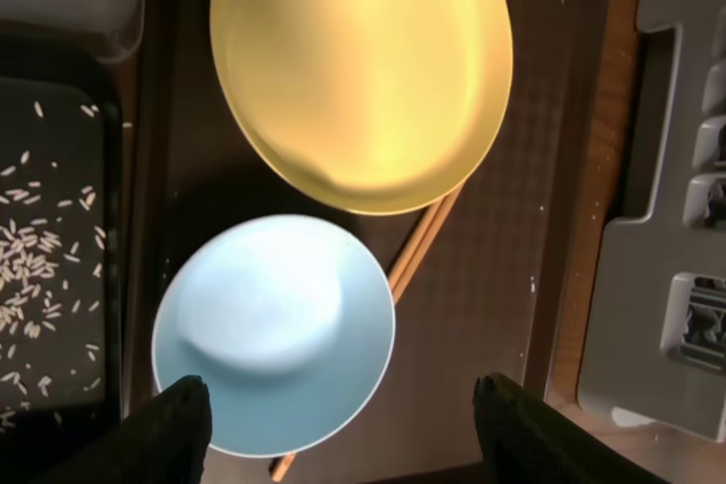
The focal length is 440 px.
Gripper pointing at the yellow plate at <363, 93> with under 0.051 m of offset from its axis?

yes

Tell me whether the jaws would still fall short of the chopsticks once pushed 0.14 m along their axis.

yes

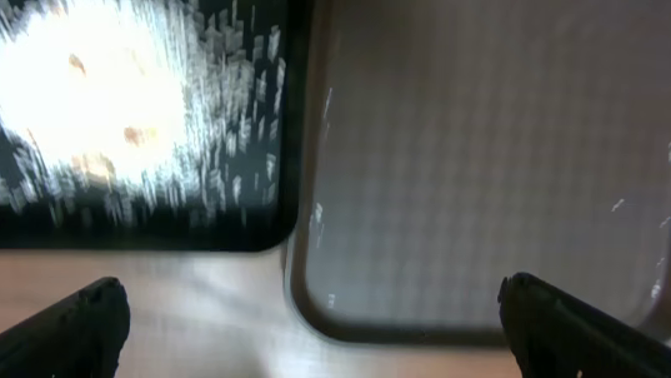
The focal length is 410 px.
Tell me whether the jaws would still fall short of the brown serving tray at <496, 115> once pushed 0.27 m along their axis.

no

